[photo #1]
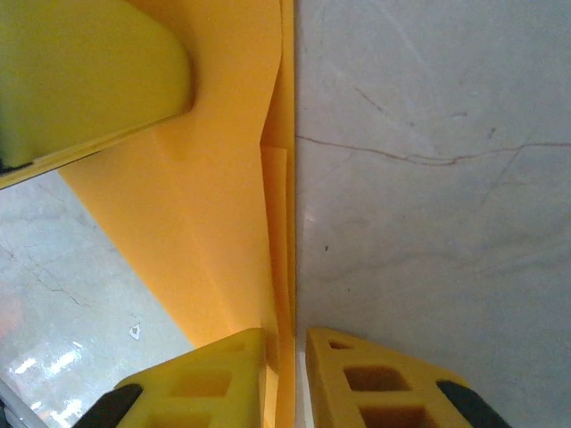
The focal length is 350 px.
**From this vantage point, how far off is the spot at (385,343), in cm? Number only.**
8.1

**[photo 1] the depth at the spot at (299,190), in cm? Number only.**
7.9

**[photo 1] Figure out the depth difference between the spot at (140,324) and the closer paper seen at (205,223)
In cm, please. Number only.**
3.9

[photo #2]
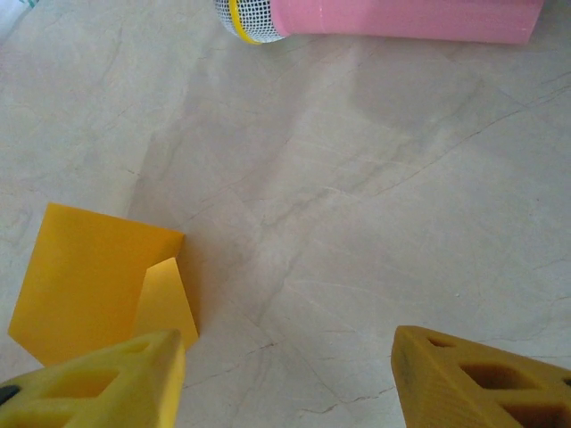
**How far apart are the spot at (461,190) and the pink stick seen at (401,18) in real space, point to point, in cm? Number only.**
9.3

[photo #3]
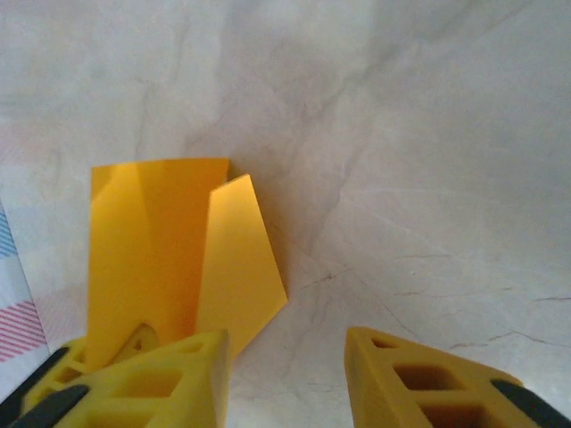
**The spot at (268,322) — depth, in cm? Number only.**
22.2

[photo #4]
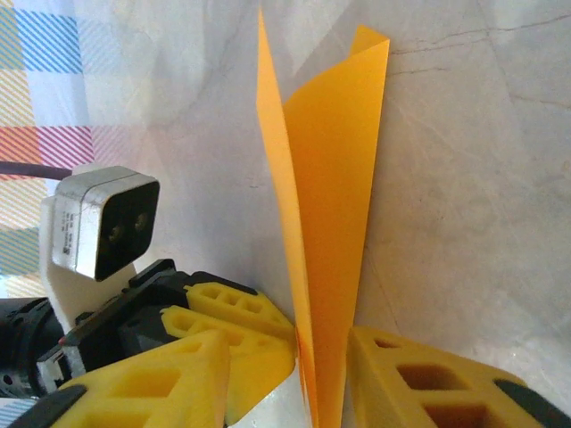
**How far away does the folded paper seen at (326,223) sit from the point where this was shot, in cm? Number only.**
13.9

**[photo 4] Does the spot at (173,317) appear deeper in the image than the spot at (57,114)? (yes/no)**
No

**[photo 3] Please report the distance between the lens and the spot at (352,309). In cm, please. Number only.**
18.0

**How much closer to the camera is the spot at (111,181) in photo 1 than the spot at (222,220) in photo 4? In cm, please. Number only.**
12.0

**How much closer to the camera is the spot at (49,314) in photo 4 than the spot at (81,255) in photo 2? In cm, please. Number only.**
5.6

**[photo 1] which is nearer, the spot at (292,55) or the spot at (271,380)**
spot at (292,55)

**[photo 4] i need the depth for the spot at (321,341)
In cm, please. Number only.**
15.0

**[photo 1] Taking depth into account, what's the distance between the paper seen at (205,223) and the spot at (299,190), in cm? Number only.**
3.0

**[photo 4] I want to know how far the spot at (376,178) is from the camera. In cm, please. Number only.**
12.5

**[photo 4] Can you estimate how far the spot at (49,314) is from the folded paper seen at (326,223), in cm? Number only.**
16.1

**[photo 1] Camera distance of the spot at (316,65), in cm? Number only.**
6.7

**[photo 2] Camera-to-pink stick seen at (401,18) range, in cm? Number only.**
17.6

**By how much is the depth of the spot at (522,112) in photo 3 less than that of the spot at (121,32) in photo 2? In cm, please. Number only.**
21.1

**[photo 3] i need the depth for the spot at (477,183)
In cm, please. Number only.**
13.2

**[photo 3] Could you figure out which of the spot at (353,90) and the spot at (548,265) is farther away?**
spot at (353,90)

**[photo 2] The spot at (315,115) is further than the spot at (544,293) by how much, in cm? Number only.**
6.2

